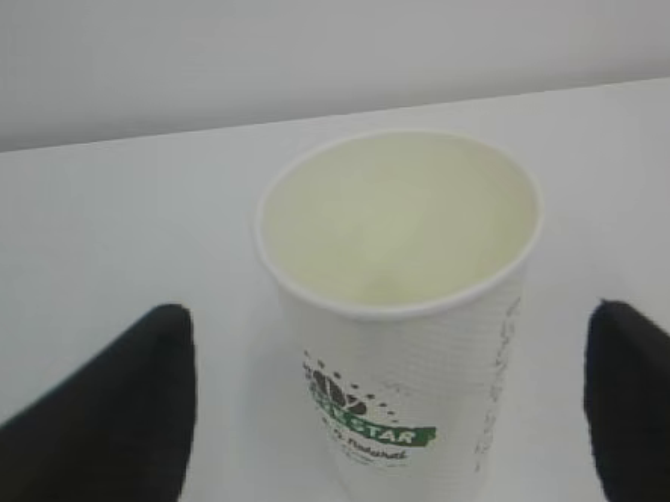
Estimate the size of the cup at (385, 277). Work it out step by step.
Physical size: about 12.2 cm
Edges: (340, 478), (418, 132)
Apparent size = sqrt((418 - 340)^2 + (478 - 132)^2) = 355 px
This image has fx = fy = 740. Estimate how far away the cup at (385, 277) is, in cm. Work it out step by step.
Distance = focal length * physical size / apparent size = 740 * 12.2 / 355 = 25.4 cm
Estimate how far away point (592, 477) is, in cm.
26.4
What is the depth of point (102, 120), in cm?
49.8
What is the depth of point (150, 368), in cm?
9.7
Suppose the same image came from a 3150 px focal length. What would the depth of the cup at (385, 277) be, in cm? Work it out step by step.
Distance = focal length * physical size / apparent size = 3150 * 12.2 / 355 = 108.3 cm
